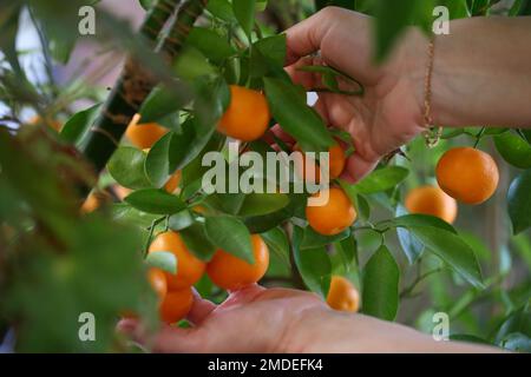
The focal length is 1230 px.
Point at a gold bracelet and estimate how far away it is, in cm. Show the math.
Position in the image: (427, 103)
Endpoints: (431, 147), (432, 38)
Size in the image = √((432 − 431)² + (147 − 38)²) = 109 px
True size ≈ 7.6 cm
Depth = focal length × true size ÷ size in the image = 1230 × 7.6 ÷ 109 = 85.8 cm
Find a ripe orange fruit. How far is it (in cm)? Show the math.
Position in the image: (238, 268)
Endpoints: (210, 278), (268, 255)
Size in the image = √((268 − 210)² + (278 − 255)²) = 62 px
True size ≈ 3.6 cm
Depth = focal length × true size ÷ size in the image = 1230 × 3.6 ÷ 62 = 71.4 cm
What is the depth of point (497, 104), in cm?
78.6
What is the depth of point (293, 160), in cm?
74.8
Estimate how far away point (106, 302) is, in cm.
47.3
